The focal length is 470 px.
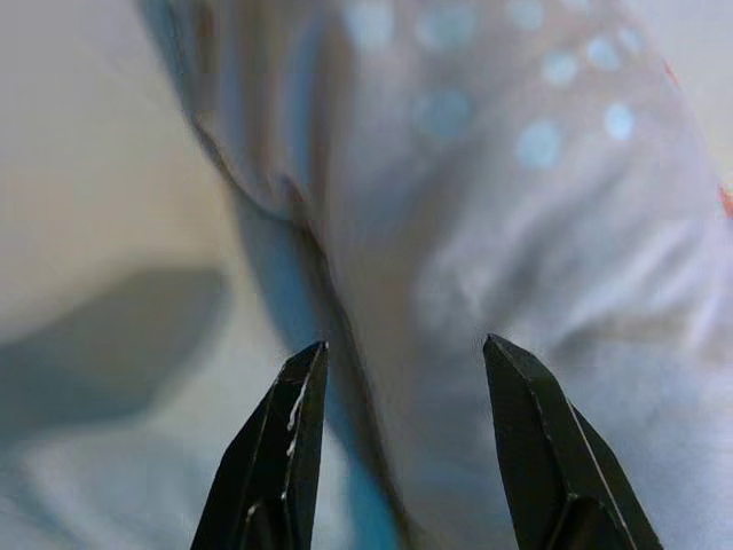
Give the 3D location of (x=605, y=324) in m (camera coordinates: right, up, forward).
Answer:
(0.066, -0.014, 0.130)

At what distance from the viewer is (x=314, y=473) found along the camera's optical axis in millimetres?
96

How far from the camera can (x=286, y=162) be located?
151 millimetres

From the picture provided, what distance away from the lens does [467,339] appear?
5.19 inches

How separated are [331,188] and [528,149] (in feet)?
0.191

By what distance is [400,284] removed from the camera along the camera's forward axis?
13.7 cm

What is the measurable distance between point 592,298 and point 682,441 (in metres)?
0.045

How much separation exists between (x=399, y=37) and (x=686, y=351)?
120 millimetres

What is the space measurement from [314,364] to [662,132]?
0.126 meters

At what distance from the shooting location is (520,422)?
0.091m

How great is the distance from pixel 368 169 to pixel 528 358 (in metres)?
0.068

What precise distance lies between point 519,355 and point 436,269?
37mm

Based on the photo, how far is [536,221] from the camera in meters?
0.126

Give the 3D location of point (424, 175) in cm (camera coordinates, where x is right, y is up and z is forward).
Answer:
(1.6, 2.8, 13.1)

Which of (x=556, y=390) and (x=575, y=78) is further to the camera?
(x=575, y=78)

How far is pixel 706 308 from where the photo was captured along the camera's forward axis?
13.4 centimetres

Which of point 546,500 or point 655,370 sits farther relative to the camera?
point 655,370

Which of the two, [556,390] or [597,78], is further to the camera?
[597,78]

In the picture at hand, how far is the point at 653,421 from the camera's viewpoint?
0.415 feet

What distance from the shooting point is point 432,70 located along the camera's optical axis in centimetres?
13.7

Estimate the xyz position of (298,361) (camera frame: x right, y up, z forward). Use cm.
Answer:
(-1.5, -1.8, 10.0)
